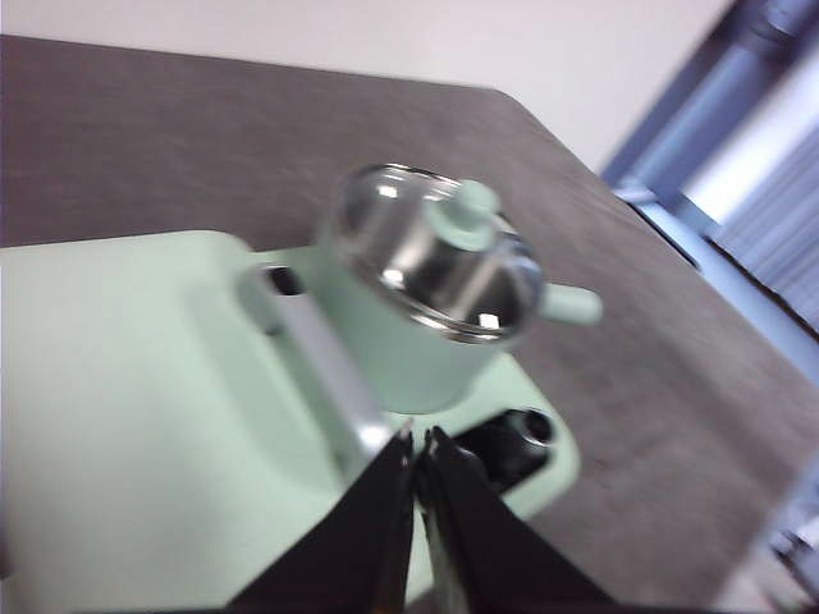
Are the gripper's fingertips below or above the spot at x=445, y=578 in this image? above
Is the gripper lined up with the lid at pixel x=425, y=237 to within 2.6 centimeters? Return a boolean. true
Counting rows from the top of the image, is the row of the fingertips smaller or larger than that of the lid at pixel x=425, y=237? larger
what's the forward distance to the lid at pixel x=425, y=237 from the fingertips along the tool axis 25.1 centimeters
